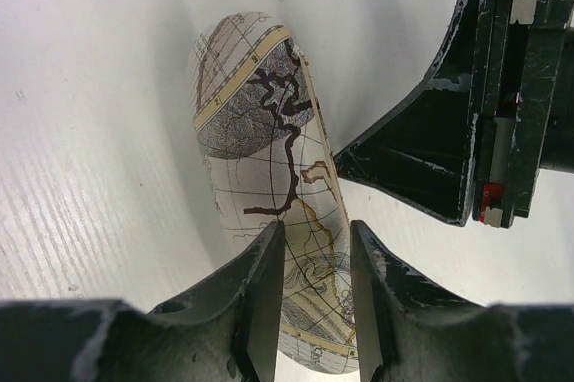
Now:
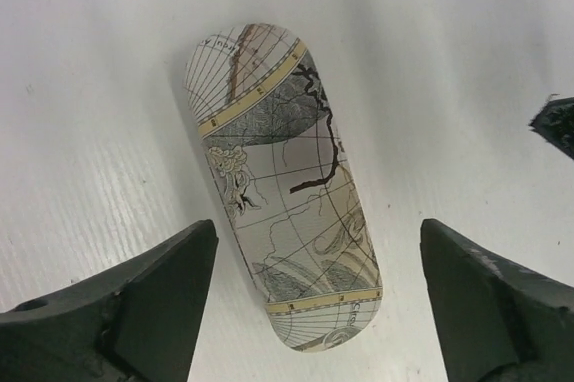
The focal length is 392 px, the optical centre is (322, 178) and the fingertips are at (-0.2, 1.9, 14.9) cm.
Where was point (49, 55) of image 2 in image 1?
[36, 59]
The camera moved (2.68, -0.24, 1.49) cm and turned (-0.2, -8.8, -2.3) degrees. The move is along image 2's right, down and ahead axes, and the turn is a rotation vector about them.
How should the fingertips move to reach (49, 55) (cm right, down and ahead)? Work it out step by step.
Match in image 1: (36, 59)
Lens distortion: small
With the camera's turn undone = (36, 59) rotated by (0.2, 8.8, 2.3) degrees = (124, 59)
Disparity in x = 124 − 49 = 75 px
Pixels from centre = 124 − 322 = -198 px
Depth = (focal length × move right − pixels from centre × move ahead) ÷ disparity = (392 × 2.68 − (-198) × 1.49) ÷ 75 = (1050.56 − (-295.02)) ÷ 75 = 1345.58 ÷ 75 = 17.9 cm
Right of the camera ≈ -12.7 cm
Down from the camera ≈ -5.7 cm
Offset = (right, down, depth) − fingertips = (-12.7, -5.7, 17.9) − (-0.2, 1.9, 14.9) = (-12.5, -7.6, 3.0) cm
If I closed now, would that point be between the fingertips? no
